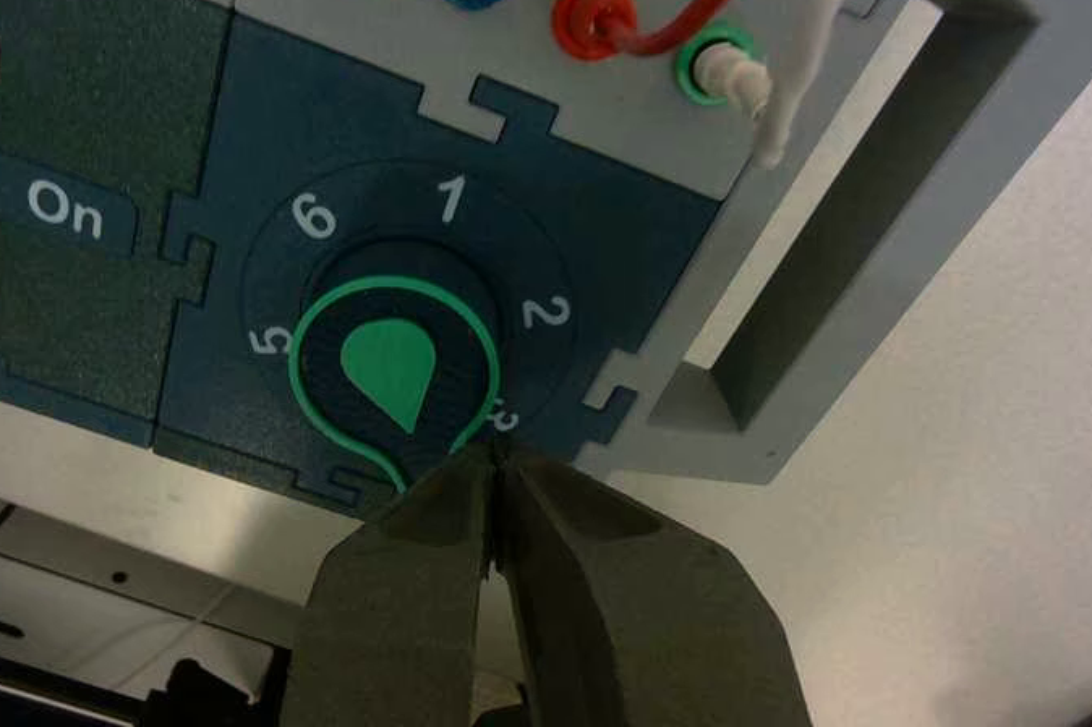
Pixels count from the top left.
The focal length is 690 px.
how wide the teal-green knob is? 4.0 centimetres.
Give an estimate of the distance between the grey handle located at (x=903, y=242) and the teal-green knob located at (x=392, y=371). 10.2 centimetres.
